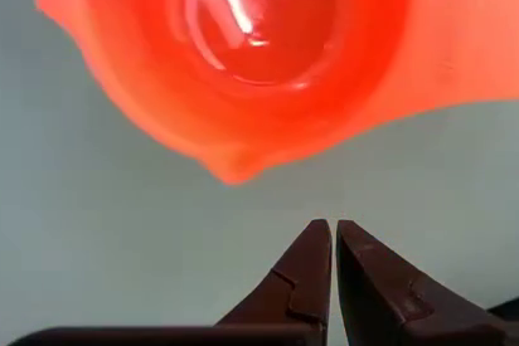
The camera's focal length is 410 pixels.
Q1. My fingers need to get to the orange cup at x=262, y=49. Left or right, up or down, forward or back, by how much each?
A1. 25 mm left, then 45 mm up, then 62 mm forward

